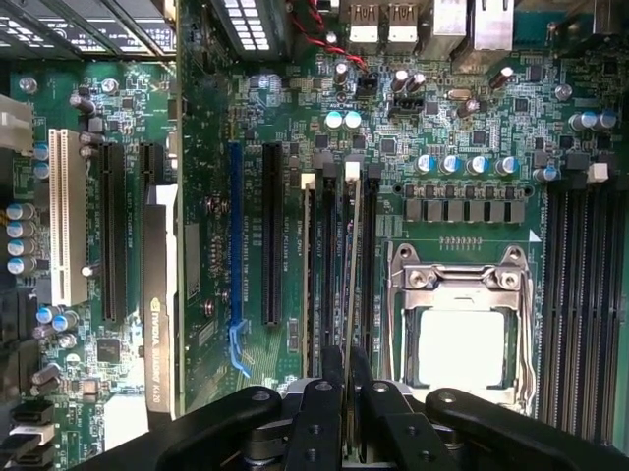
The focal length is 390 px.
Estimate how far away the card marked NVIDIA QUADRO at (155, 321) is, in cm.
13.4
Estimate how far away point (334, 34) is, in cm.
18.1
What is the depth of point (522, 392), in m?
0.197
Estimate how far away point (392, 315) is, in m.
0.197
